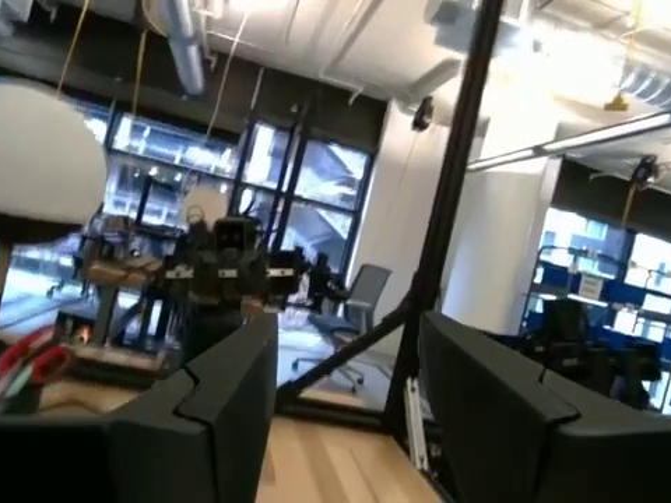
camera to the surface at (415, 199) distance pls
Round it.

192 inches.

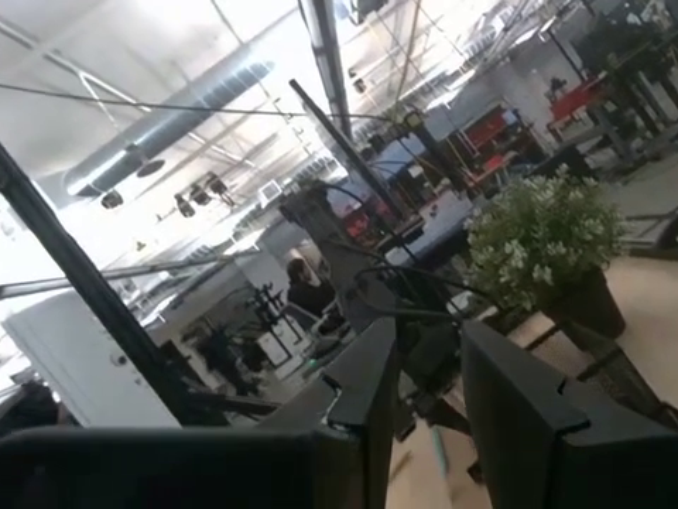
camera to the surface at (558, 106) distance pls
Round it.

163 inches.

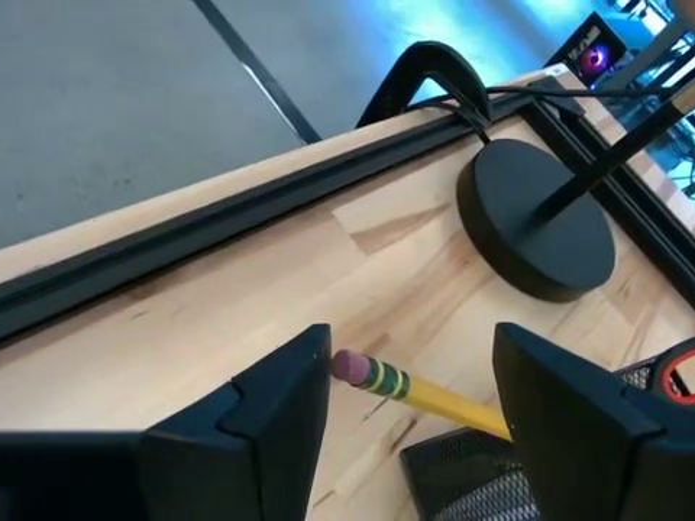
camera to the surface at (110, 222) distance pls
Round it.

10 inches.

